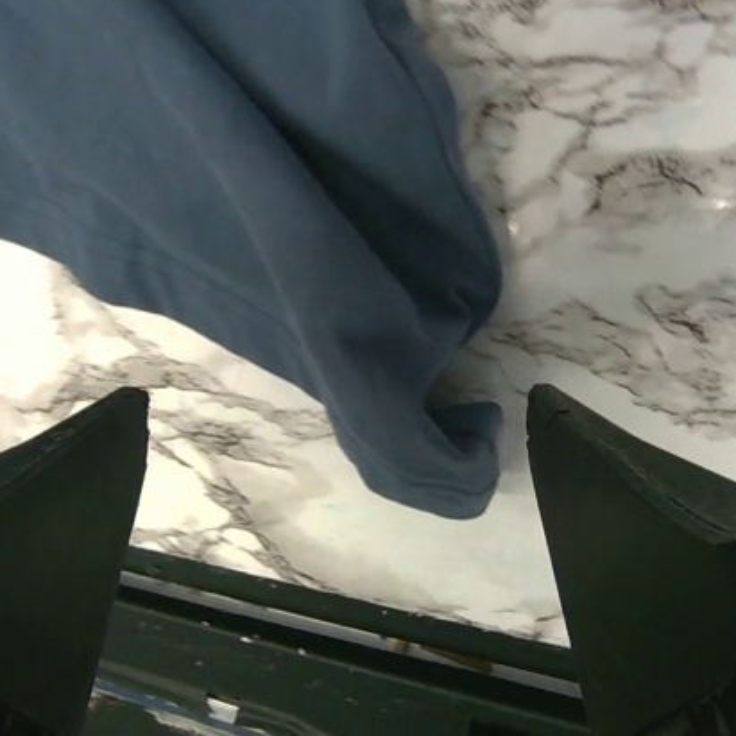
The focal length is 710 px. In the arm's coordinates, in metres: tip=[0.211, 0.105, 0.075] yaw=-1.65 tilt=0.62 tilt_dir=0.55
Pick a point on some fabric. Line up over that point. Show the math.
Fabric: at (165, 83)
Going straight down, the gripper lands at: (390, 341)
Gap right in the picture ≈ -0.065 m
Gap up in the picture ≈ 0.061 m
Picture right, in the arm's axes = (cos(yaw), sin(yaw)) = (cos(-1.65), sin(-1.65)) = (-0.079, -0.997)
Picture up, in the arm's axes = (-sin(yaw), cos(yaw)) = (0.997, -0.079)
Move = gap right × picture right + gap up × picture up = -0.065 × (-0.079, -0.997) + 0.061 × (0.997, -0.079) = (0.066, 0.060) m
New position = tip + move = (0.211, 0.105) + (0.066, 0.060) = (0.277, 0.165) m
Length of the move = √(0.066² + 0.060²) = 0.089 m
Lined up already (within 0.02 m)? 0.089 ≥ 0.02, so no
